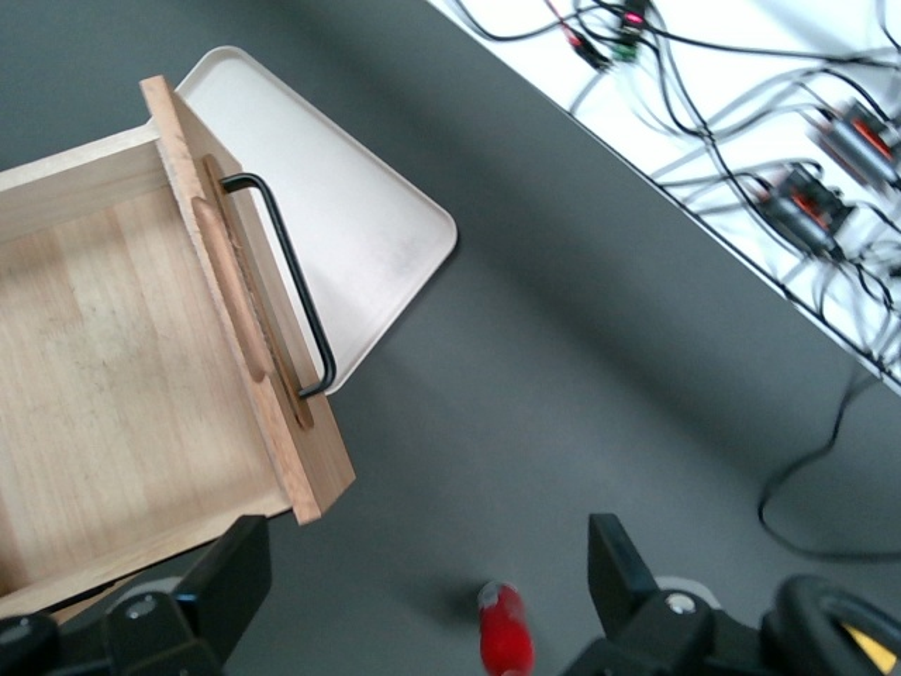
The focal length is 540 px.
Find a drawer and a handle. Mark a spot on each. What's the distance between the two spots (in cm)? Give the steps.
Drawer: at (158, 423), depth: about 41.7 cm
Handle: at (240, 182), depth: about 37.3 cm
Difference across the image: about 19.2 cm
Depth difference = 41.7 - 37.3 = 4.4 cm
Straight-line distance = sqrt(difference across the image^2 + depth difference^2) = sqrt(19.2^2 + 4.4^2) = 19.7 cm
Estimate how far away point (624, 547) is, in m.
0.119
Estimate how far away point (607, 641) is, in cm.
7.9
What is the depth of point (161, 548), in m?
0.356
